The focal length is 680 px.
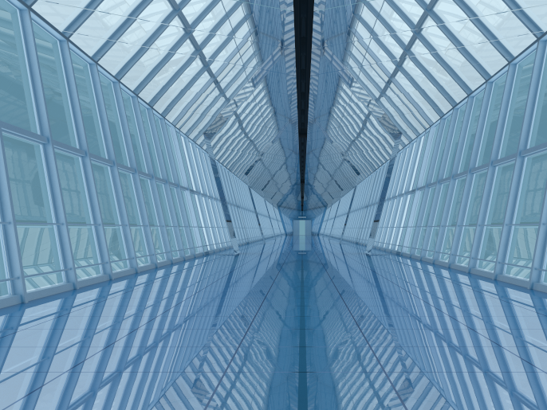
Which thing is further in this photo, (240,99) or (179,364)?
(240,99)

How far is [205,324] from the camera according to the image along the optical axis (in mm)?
7043

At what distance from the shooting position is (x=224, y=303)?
351 inches

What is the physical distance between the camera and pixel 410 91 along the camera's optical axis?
1632 cm

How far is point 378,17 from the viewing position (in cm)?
925

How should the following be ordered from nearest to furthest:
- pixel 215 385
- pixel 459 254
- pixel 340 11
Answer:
pixel 215 385, pixel 340 11, pixel 459 254

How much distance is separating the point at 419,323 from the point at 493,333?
83 cm

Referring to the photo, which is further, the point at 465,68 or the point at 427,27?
the point at 465,68

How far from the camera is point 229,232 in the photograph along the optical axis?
25.6 meters

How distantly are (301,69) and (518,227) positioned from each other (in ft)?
55.8

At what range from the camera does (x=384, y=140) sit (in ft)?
87.8

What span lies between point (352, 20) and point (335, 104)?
6.92 meters

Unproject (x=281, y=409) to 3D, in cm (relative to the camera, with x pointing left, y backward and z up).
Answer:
(-5, -382, -97)

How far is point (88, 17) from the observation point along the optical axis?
11.1 metres

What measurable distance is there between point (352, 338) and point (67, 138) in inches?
1002

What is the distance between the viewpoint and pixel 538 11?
1065cm

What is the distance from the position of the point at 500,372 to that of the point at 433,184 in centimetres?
1752

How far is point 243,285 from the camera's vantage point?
11.7m

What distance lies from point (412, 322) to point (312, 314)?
1122 millimetres

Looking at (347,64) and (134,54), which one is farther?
(134,54)

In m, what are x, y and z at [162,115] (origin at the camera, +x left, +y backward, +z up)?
(3.69, -22.61, 2.94)

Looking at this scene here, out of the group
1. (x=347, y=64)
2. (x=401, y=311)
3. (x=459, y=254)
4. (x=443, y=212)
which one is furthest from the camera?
(x=459, y=254)

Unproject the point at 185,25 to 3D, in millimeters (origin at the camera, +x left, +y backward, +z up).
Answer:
(1401, -10356, 2746)
